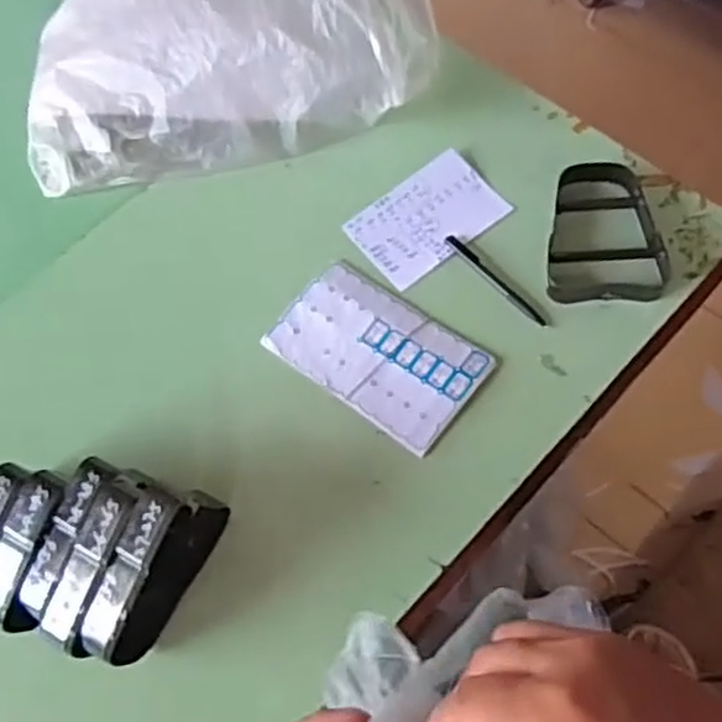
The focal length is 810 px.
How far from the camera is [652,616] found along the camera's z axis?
1296mm

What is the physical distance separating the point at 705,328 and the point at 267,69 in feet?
3.41

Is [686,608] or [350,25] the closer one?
[350,25]

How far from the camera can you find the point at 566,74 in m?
2.00

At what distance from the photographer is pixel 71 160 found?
0.90m

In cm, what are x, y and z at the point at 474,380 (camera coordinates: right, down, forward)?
(10.9, 1.8, 76.9)

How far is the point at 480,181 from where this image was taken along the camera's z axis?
0.88 metres

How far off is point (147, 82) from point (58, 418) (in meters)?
0.37

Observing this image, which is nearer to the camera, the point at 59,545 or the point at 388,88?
the point at 59,545

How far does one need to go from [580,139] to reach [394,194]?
0.714ft

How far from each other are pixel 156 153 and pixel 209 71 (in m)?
0.12

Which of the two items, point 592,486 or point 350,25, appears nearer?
point 350,25

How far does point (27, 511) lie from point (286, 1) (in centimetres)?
54.1

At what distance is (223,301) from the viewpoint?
38.80 inches

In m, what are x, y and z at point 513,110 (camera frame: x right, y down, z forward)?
(0.174, -0.284, 0.913)

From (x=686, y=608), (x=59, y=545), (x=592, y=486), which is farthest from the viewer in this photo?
(x=592, y=486)

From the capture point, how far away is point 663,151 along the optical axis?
1.99 metres

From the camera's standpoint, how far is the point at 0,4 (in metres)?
1.17

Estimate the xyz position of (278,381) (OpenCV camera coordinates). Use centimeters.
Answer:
(-7.8, 2.0, 78.1)

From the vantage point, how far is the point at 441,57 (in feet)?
2.97

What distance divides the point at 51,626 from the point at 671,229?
0.69 meters

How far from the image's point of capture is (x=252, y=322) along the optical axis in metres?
1.00

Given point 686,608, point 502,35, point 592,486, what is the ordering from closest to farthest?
1. point 686,608
2. point 592,486
3. point 502,35
